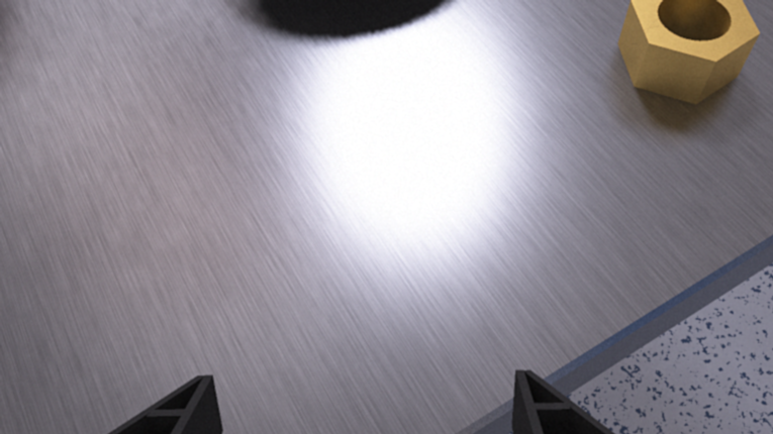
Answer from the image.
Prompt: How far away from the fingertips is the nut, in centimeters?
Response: 15.8 cm

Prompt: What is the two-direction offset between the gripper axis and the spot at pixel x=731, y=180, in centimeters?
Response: Right by 11.4 cm, up by 1.3 cm

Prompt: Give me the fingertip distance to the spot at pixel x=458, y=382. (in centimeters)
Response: 4.6 cm

